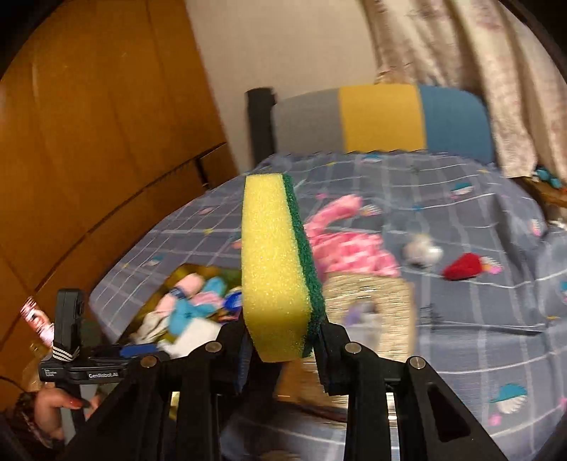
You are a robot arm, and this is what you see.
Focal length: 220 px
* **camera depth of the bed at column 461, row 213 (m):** 0.446
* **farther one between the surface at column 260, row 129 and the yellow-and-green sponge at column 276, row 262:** surface at column 260, row 129
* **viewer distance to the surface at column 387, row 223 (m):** 0.445
